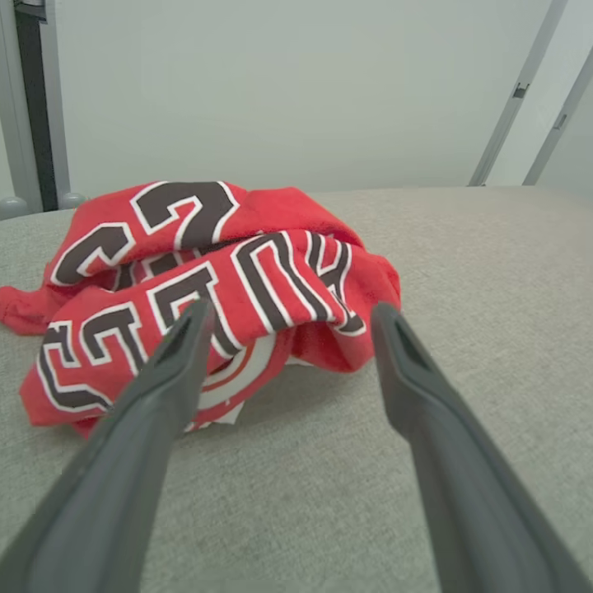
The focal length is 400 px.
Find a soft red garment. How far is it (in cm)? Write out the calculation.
Position in the image: (172, 244)
Opposite edges: (40, 352), (356, 236)
Span in the image = √((356 - 40)² + (352 - 236)²) = 337 px
Real span ≈ 14.3 cm
Distance from the camera = focal length · real span / span in the image = 400 · 14.3 / 337 = 17.0 cm
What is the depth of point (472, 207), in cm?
50.8
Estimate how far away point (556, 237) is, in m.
0.476
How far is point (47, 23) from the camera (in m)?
0.477
